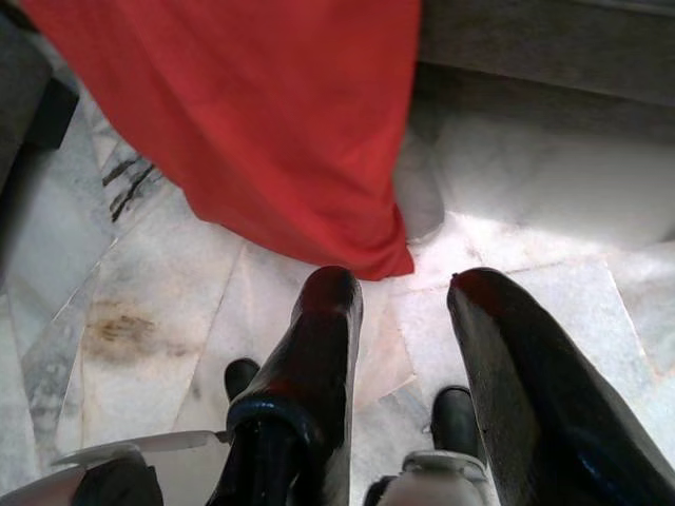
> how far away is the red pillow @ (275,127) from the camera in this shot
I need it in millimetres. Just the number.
315
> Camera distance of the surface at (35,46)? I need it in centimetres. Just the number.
77.7
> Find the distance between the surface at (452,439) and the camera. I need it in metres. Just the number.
0.562
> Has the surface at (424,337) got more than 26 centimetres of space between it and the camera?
Yes
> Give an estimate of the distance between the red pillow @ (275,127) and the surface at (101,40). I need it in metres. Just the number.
0.135
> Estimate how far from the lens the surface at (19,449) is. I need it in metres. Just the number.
0.802
